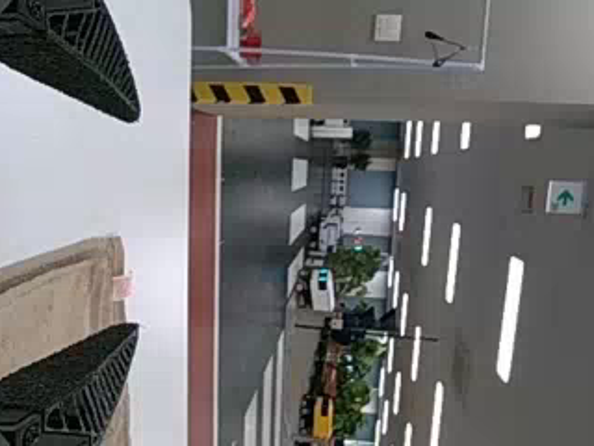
point (301,428) or point (255,359) nearer to camera
Tell me briefly.

Point (255,359) is nearer.

point (84,324) or point (518,118) nearer to camera
Tell me briefly.

Point (84,324) is nearer.

point (236,359) or point (47,175) nearer to camera
Tell me briefly.

Point (47,175) is nearer.

Estimate, in the real 3D scene, the distance from point (47,175) to point (477,348). Tell me briefly.

Straight line: 5.55 meters.

